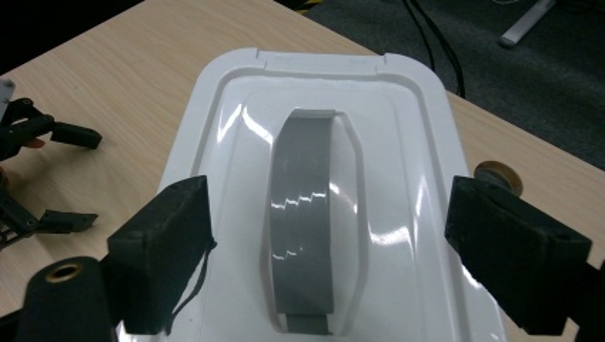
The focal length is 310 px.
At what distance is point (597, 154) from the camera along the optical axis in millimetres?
1105

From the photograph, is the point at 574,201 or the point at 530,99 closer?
the point at 574,201

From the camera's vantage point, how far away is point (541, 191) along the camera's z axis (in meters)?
0.318

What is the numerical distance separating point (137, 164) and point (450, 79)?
1313 mm

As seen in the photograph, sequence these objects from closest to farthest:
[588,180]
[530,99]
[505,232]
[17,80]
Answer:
1. [505,232]
2. [588,180]
3. [17,80]
4. [530,99]

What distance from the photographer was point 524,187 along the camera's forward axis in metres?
0.321

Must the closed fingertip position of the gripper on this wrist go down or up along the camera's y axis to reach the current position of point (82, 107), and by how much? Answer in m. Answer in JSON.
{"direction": "up", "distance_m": 0.085}

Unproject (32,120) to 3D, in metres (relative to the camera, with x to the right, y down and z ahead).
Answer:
(-0.253, -0.048, 0.288)

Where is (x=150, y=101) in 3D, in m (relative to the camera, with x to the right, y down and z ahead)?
(-0.182, -0.085, 0.372)

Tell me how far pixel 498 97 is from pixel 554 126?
0.725ft

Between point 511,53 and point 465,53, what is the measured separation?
205 mm

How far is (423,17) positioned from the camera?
4.935ft

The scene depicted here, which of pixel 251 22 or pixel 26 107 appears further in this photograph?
pixel 251 22

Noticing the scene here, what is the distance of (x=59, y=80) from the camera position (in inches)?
15.31

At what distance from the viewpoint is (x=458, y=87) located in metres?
1.268

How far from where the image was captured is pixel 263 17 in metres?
0.457

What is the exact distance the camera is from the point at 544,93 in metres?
1.251

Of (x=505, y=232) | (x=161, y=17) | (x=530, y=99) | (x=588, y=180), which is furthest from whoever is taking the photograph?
(x=530, y=99)

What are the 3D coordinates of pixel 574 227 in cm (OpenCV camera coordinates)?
(26.6, 5.4, 29.9)

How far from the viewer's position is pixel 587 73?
4.308 feet

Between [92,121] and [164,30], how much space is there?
0.570 ft

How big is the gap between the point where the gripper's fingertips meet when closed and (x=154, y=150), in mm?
282

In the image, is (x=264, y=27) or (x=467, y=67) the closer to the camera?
(x=264, y=27)

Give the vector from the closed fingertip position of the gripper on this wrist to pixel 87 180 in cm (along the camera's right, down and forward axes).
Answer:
(-23.0, 0.0, 20.5)

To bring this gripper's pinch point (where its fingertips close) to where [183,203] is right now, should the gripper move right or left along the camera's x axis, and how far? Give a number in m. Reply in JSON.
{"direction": "left", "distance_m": 0.040}

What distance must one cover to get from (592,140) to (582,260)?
148.9 cm

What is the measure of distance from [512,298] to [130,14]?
0.560 metres
